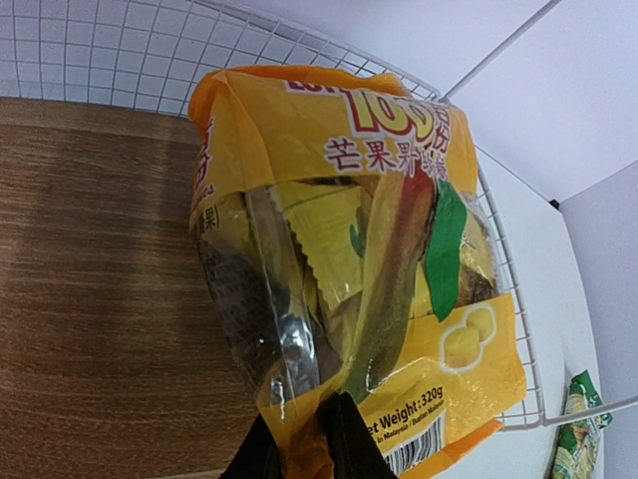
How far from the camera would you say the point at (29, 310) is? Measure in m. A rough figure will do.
0.10

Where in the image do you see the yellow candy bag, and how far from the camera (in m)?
(349, 249), 0.09m

